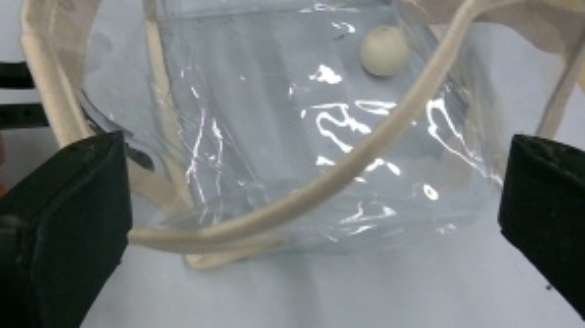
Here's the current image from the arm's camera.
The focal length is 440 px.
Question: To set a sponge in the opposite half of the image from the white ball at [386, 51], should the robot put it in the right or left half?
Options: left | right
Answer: left

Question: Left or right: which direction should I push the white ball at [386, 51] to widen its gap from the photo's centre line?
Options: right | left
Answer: right

